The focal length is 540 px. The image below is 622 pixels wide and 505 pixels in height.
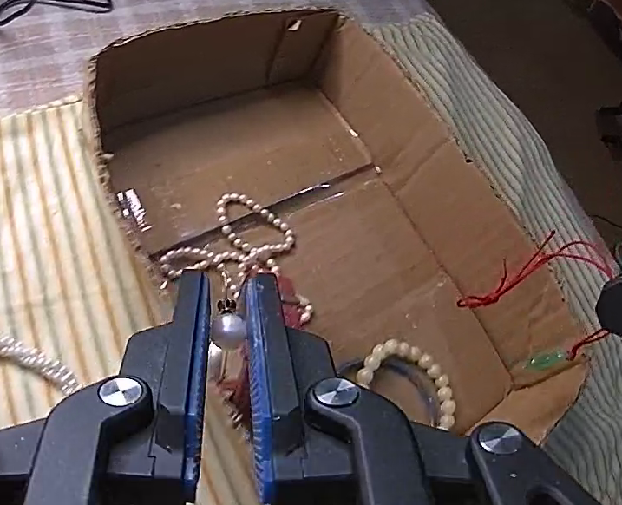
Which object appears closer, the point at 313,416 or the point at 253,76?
the point at 313,416

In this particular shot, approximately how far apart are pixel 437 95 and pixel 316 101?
4.21 inches

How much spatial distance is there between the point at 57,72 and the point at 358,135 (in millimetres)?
194

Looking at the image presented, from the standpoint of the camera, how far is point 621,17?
4.319 ft

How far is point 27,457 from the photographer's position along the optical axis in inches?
2.72

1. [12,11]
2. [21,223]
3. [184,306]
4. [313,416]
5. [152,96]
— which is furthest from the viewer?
[12,11]

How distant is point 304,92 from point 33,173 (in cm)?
17.8

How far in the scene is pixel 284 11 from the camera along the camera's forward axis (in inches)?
11.07

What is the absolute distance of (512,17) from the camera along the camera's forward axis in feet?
4.050

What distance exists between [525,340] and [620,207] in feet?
2.962

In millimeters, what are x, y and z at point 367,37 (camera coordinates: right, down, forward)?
(36, -125, 298)

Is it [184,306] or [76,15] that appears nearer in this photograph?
[184,306]

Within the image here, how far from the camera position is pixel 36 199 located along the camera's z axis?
0.249 meters

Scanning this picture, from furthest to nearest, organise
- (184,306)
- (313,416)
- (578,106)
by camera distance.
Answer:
(578,106) > (184,306) > (313,416)

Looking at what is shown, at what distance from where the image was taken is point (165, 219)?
265 mm

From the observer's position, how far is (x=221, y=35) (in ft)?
0.886

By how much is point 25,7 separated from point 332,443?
35.5 centimetres

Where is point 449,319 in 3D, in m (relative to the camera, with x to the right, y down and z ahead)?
(0.080, 0.040, 0.301)

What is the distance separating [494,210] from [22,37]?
0.309m

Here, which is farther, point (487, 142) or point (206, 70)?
point (487, 142)

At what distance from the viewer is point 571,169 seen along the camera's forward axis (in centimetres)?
100.0

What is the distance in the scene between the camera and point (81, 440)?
0.229ft

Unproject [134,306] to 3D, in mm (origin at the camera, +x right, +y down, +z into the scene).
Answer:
(-83, 28, 246)
